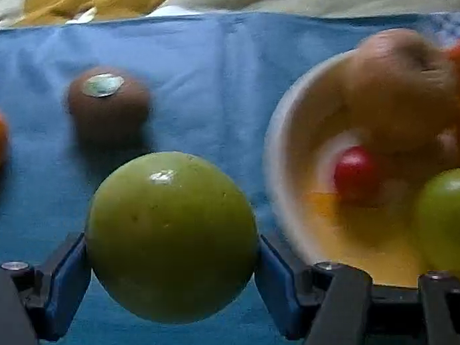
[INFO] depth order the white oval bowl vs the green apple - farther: the white oval bowl
